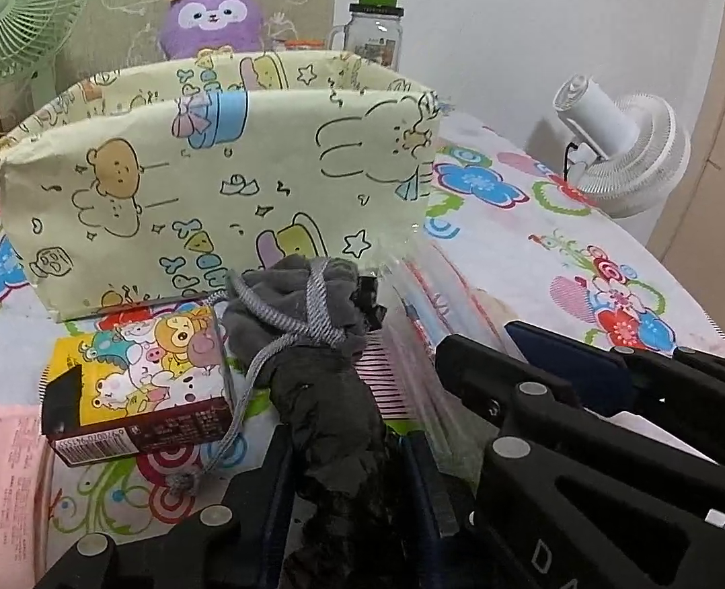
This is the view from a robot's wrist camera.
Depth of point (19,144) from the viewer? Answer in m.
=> approximately 0.109 m
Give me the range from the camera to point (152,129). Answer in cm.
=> approximately 12.9 cm
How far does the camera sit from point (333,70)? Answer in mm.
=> approximately 271 mm
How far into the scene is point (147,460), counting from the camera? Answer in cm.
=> approximately 12.9 cm
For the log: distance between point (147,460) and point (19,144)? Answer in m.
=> approximately 0.132 m
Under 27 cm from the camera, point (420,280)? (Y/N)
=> Y
